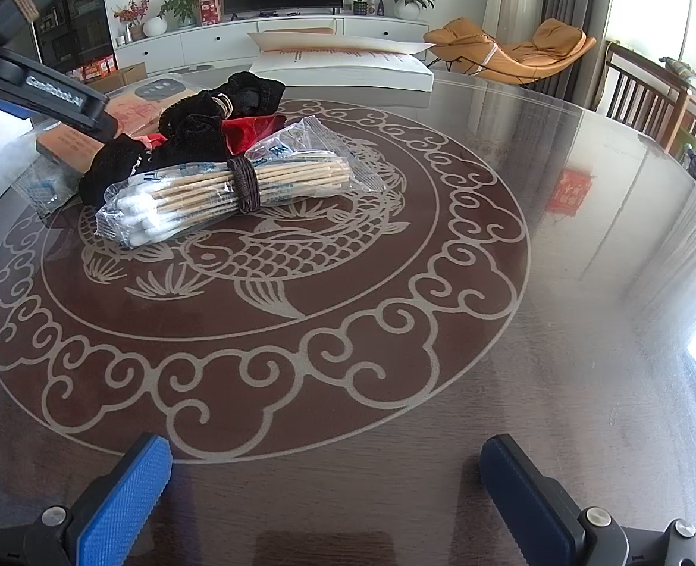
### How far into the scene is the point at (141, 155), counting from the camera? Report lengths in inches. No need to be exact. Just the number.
7

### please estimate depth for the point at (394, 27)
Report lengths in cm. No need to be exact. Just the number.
220

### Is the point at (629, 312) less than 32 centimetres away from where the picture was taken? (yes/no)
yes

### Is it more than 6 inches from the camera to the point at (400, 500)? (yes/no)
no

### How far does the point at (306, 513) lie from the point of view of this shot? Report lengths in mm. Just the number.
94

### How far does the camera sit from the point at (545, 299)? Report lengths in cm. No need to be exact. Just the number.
16

